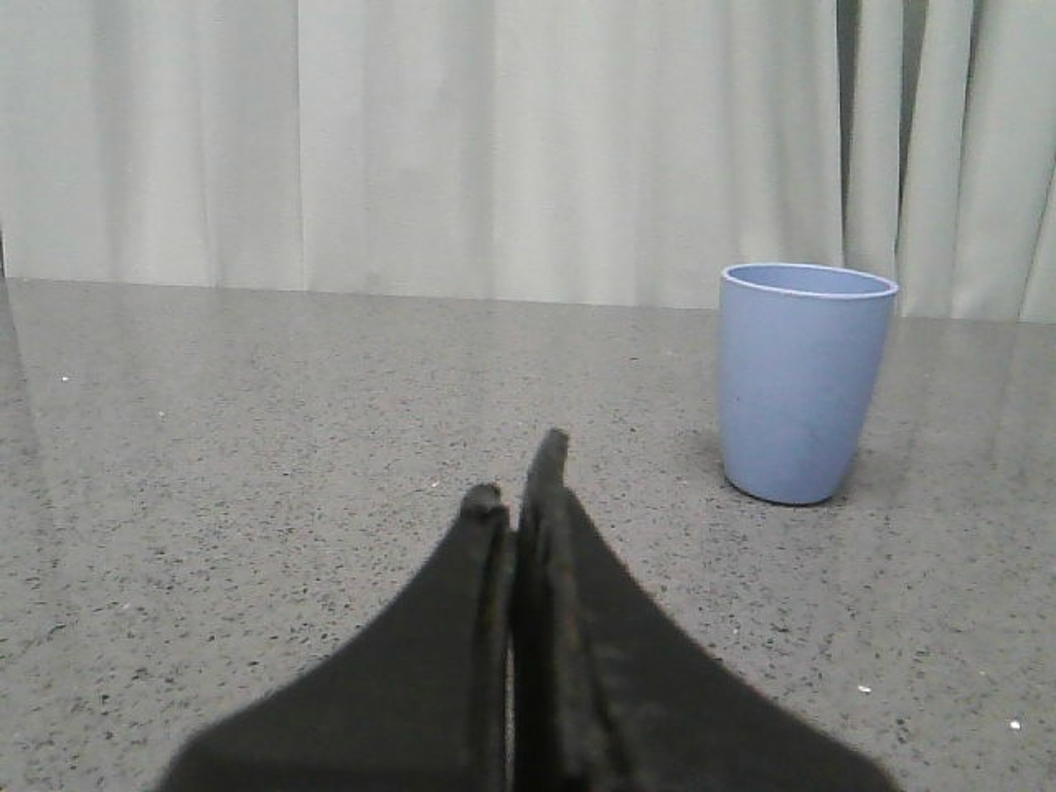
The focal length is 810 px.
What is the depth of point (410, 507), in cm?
37.3
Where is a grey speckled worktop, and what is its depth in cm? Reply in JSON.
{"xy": [249, 497], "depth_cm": 37.7}
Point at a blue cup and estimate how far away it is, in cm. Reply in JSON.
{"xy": [807, 385], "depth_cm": 36.2}
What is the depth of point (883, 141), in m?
0.750
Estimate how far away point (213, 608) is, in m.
0.294
